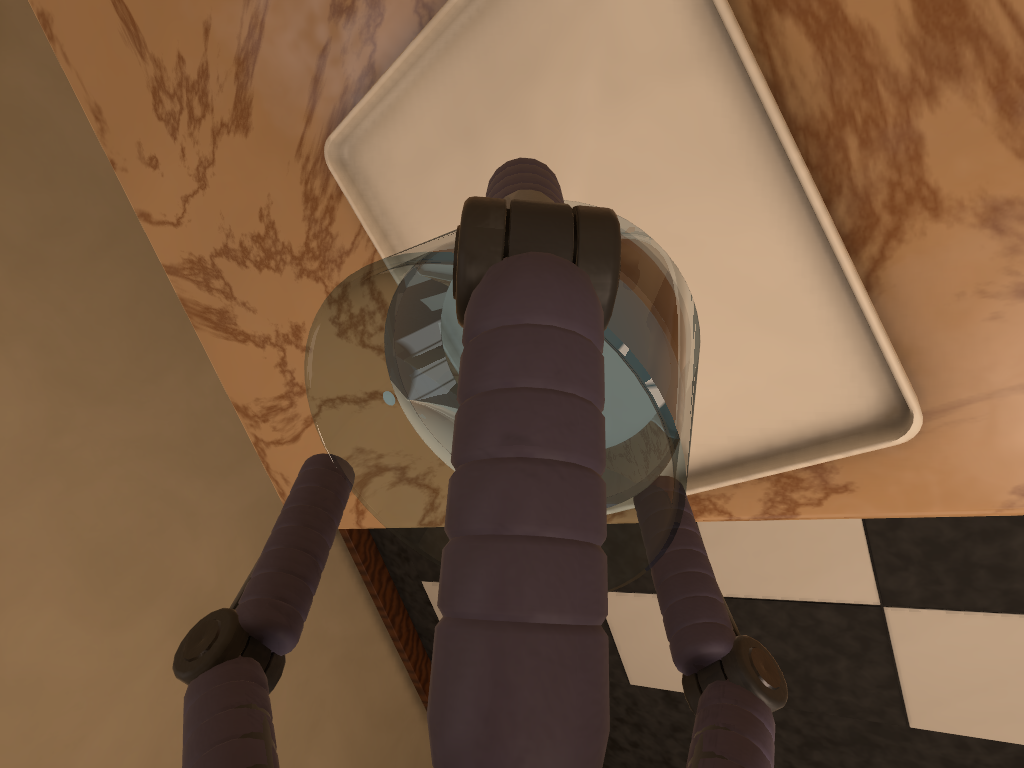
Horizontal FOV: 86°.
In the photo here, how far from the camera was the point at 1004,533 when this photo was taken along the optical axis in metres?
1.042

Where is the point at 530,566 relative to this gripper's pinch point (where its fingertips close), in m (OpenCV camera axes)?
(0.004, 0.006, -0.091)

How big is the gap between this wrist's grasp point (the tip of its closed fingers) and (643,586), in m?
1.525

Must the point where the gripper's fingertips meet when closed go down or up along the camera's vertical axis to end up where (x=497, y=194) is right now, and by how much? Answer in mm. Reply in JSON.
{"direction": "up", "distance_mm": 37}

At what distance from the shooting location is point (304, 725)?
1.756 m

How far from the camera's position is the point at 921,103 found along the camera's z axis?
11.35 inches

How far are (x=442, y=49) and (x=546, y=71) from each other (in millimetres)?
83

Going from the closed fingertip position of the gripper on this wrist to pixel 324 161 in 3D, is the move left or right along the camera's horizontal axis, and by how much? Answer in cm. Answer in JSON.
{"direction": "left", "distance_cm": 16.4}

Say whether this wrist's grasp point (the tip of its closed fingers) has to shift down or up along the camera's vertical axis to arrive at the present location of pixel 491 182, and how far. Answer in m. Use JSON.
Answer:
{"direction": "up", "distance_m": 0.043}

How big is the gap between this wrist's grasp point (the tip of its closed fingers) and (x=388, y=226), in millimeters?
386

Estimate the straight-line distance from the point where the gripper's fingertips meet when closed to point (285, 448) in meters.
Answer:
0.629

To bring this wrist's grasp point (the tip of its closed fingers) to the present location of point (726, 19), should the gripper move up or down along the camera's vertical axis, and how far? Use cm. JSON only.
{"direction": "up", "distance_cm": 20.1}

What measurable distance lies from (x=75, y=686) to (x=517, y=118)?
1660mm

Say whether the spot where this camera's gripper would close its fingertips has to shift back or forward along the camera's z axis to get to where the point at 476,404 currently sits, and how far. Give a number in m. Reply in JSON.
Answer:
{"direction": "back", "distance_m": 0.084}

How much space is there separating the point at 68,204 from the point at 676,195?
1.721 m

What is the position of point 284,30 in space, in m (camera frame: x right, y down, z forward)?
(-0.188, -0.292, 0.456)

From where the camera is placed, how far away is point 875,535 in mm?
1158

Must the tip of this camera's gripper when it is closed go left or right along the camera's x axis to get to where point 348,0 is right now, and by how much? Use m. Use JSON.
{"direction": "left", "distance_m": 0.122}

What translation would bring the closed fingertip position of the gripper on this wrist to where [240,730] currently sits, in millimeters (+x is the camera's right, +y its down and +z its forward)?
(-42, 48, -42)

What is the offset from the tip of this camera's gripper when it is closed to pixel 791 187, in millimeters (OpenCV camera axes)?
(167, -123, 194)
